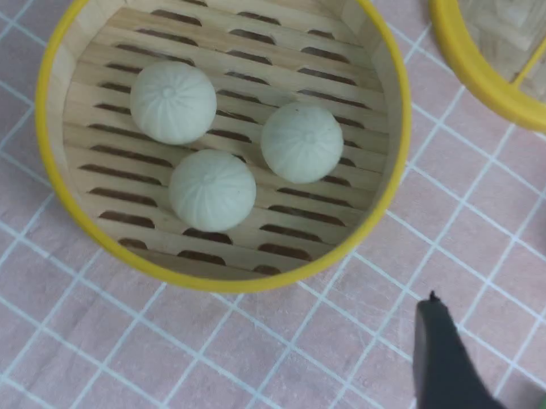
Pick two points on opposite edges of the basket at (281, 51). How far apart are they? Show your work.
Actual span ≈ 21.5 cm
Opposite edges: (40, 146), (408, 146)
Apparent span = 408 - 40 = 368 px
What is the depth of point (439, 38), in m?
0.384
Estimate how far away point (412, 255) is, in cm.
37.4
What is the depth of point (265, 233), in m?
0.331
